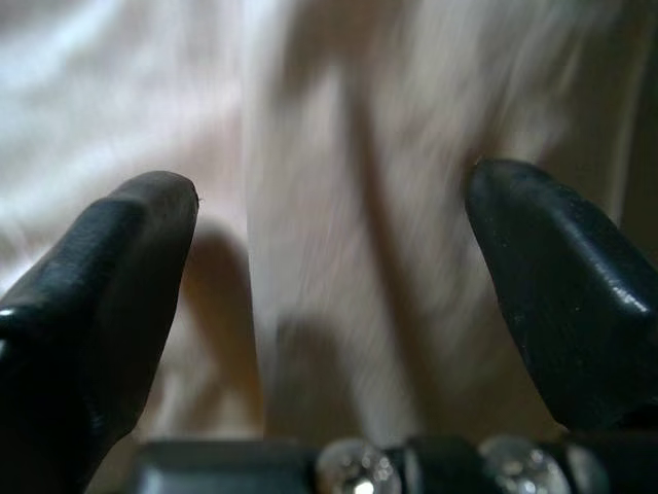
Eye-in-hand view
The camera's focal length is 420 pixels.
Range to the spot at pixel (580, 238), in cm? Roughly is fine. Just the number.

6

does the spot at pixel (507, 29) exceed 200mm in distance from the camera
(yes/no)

no

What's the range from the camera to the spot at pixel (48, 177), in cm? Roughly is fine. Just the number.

11

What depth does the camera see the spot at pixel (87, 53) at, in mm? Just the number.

108

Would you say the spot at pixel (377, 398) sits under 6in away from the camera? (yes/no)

yes

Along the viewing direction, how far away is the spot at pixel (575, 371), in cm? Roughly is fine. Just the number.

6

